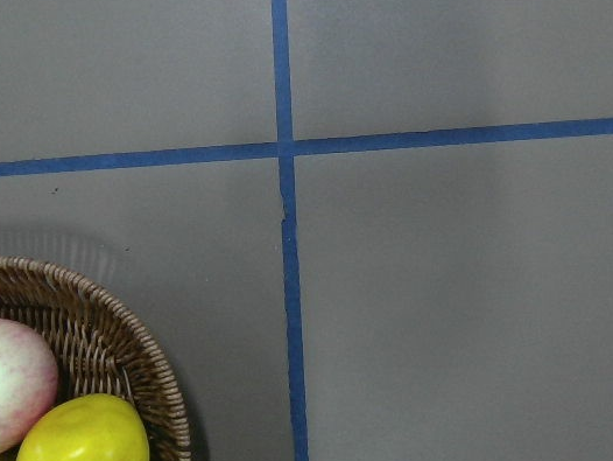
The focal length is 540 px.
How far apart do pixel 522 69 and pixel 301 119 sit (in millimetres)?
143

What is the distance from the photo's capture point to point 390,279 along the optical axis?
0.344 metres

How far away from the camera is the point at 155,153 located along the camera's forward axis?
358 millimetres

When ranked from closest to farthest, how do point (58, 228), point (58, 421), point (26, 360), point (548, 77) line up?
1. point (58, 421)
2. point (26, 360)
3. point (548, 77)
4. point (58, 228)

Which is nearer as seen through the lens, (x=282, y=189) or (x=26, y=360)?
(x=26, y=360)

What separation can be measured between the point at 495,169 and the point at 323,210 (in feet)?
0.365

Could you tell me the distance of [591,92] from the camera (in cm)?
33.4

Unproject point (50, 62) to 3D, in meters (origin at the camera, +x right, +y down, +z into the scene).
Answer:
(-0.176, -0.115, 0.365)

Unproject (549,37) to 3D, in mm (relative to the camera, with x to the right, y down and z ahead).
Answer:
(153, -121, 336)

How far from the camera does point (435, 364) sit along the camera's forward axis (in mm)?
342

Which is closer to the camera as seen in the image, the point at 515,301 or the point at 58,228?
the point at 515,301

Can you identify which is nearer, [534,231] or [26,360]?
[26,360]

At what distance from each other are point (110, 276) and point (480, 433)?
25.8 centimetres

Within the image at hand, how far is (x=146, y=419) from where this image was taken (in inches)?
13.04

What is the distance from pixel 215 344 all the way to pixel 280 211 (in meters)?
0.096

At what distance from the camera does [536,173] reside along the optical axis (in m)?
0.337

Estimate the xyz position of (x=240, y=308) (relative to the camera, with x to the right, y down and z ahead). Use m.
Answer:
(-0.043, 0.051, 0.351)

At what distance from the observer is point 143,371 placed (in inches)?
12.97

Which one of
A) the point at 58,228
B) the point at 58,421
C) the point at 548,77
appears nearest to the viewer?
the point at 58,421

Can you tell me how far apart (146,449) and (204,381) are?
0.066 meters

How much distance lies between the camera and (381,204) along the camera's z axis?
34.5 centimetres

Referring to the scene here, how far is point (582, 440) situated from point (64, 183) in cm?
37.0

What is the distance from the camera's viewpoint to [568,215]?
33.5cm
